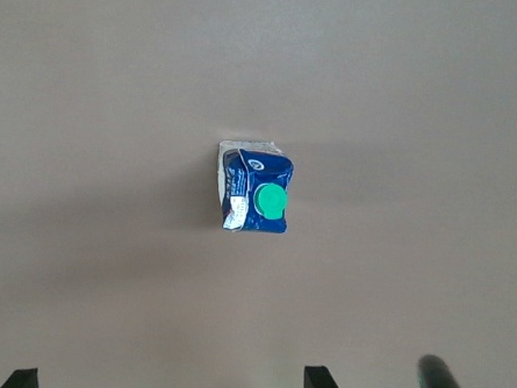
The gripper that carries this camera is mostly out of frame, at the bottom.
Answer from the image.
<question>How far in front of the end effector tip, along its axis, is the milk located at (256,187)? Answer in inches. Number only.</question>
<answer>11</answer>
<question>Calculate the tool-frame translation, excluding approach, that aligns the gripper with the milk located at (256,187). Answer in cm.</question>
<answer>7 right / 5 up</answer>
